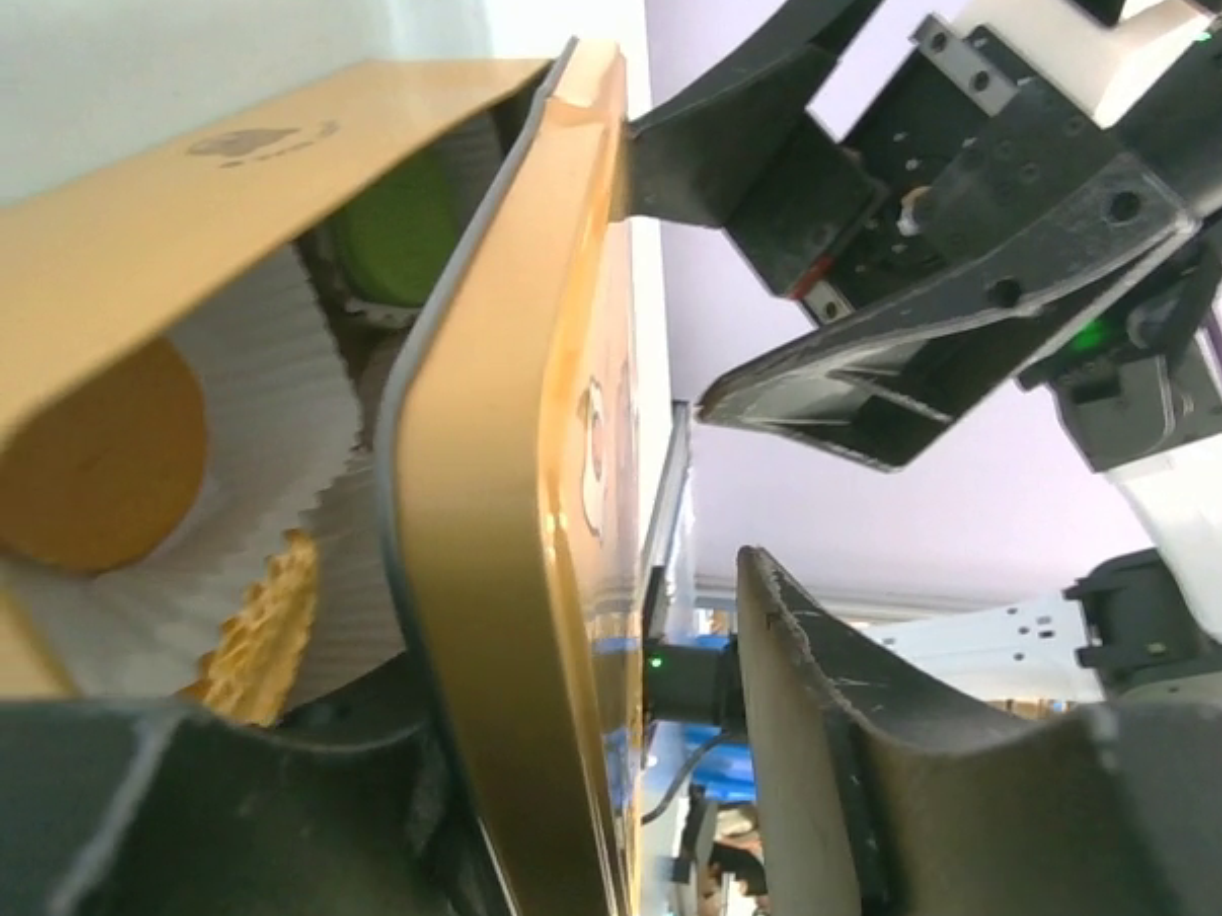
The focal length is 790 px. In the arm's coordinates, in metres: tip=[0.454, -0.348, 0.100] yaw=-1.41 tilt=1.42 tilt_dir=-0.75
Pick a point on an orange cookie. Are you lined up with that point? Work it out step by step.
Orange cookie: at (102, 475)
Going straight down, the gripper lands at: (319, 540)
Gap right in the picture: about -0.040 m
Gap up in the picture: about 0.023 m
Picture right, in the arm's axes = (cos(yaw), sin(yaw)) = (cos(-1.41), sin(-1.41)) = (0.160, -0.987)
Picture up, in the arm's axes = (-sin(yaw), cos(yaw)) = (0.987, 0.160)
Move = gap right * picture right + gap up * picture up = -0.040 * (0.160, -0.987) + 0.023 * (0.987, 0.160) = (0.016, 0.043) m
Goal = tip + move = (0.454, -0.348) + (0.016, 0.043) = (0.470, -0.305) m
Distance to move = sqrt(0.016^2 + 0.043^2) = 0.046 m
Lined up (within 0.02 m)? 0.046 >= 0.02, so no
